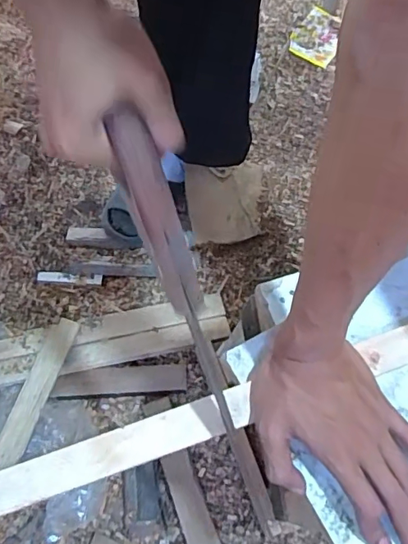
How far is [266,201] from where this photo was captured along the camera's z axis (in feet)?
2.922

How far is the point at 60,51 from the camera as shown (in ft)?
0.818

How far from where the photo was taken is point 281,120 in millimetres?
986

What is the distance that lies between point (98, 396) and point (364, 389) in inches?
17.84

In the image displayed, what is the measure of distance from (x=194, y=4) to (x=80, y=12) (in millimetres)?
328

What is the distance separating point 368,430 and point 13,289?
1.968ft

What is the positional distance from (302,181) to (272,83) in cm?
23.8

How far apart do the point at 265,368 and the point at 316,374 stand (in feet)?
0.128

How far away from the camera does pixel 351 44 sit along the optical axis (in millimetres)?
201

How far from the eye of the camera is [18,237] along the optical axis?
80.3 cm

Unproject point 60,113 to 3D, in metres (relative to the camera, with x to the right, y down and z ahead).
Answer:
(-0.077, -0.085, 0.260)

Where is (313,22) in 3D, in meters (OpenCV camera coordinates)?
(0.235, -0.544, 1.076)

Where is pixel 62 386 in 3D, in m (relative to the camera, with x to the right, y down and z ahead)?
(-0.203, 0.162, 0.713)

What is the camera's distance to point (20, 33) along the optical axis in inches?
39.71

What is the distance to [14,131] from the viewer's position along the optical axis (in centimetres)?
89.3

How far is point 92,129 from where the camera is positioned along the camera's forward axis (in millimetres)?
260

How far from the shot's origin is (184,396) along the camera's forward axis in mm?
721

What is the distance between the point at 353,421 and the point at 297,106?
0.777m
